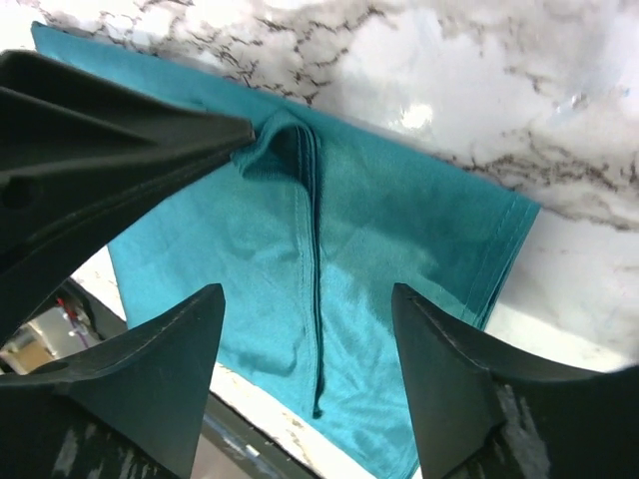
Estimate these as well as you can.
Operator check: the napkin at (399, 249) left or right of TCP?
Right
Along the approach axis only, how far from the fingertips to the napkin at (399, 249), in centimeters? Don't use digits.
Two centimetres
